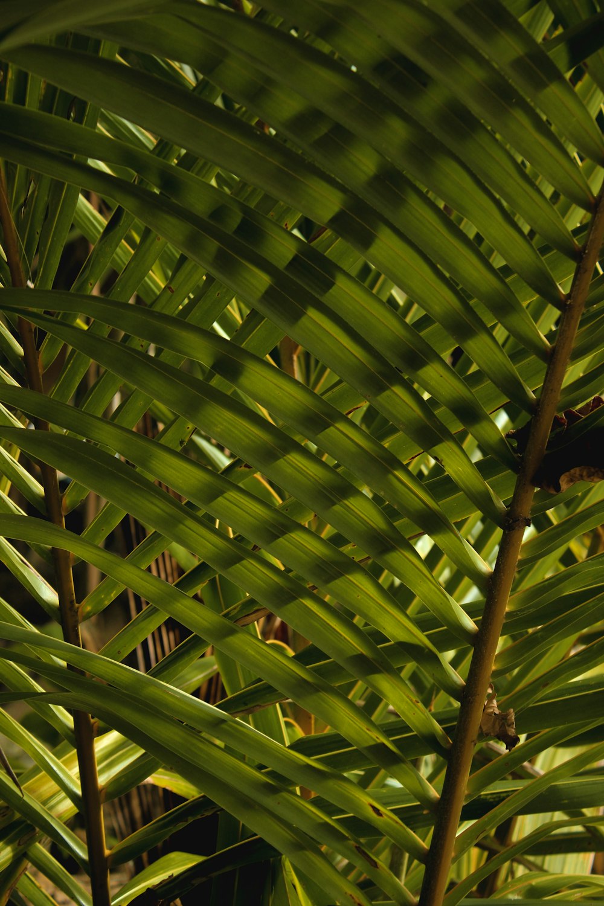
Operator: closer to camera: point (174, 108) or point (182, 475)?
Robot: point (174, 108)
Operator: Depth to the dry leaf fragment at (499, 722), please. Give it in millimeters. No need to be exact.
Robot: 815
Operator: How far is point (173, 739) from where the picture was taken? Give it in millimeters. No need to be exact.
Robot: 803
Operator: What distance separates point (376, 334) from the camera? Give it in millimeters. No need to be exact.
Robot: 747
